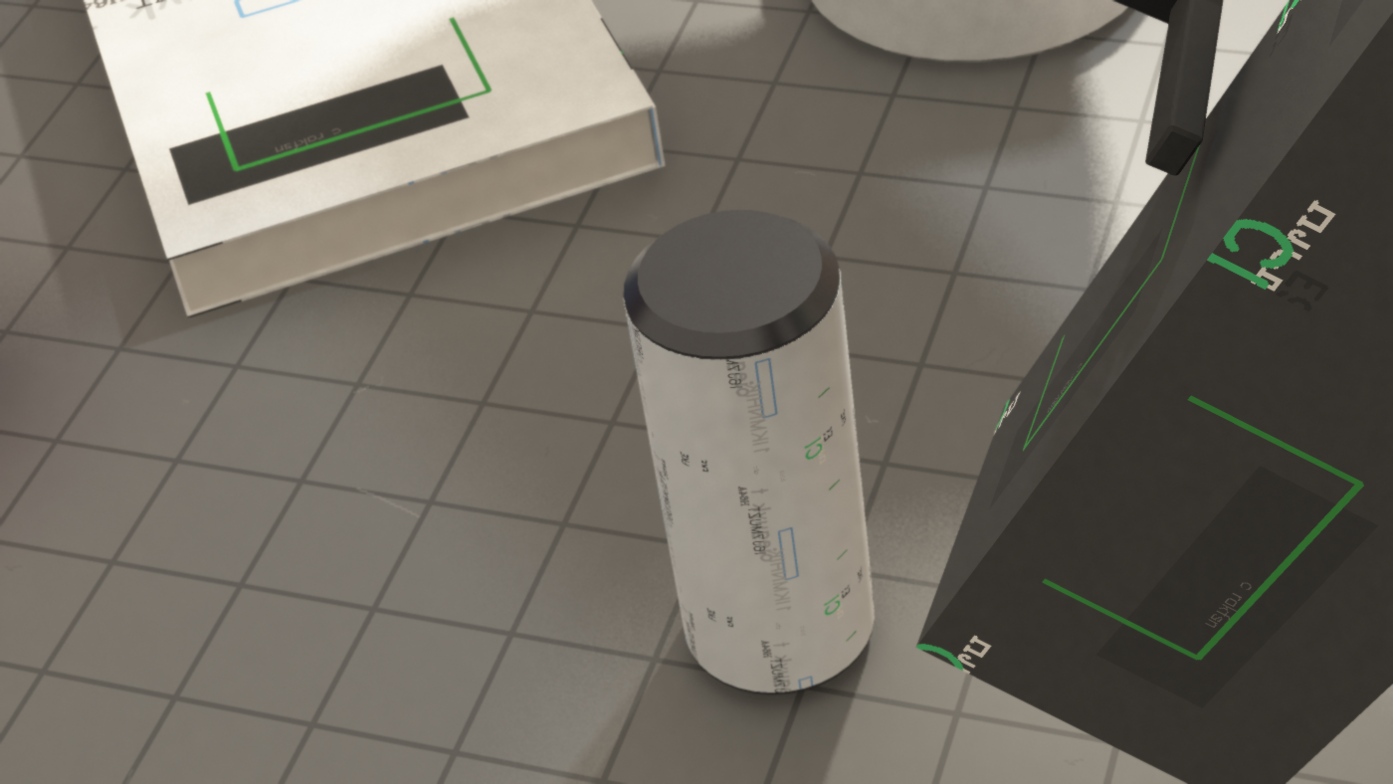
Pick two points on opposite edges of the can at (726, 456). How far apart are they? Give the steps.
Real span ≈ 5.2 cm
Endpoints: (655, 470), (856, 433)
Span in the image = √((856 − 655)² + (470 − 433)²) = 204 px
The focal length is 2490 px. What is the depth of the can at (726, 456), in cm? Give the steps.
Depth = focal length × real span / span in the image = 2490 × 5.2 / 204 = 63.5 cm
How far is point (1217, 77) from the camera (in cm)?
85.0
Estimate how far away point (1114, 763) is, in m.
0.649
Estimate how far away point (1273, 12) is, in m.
0.872
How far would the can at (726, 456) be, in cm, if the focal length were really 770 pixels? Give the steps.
Depth = focal length × real span / span in the image = 770 × 5.2 / 204 = 19.6 cm
